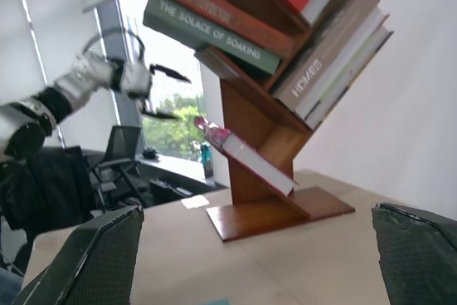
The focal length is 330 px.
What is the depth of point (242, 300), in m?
0.439
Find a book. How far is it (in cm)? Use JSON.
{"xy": [168, 17], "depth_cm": 48.3}
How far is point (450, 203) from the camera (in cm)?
75.4
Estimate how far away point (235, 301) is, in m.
0.441
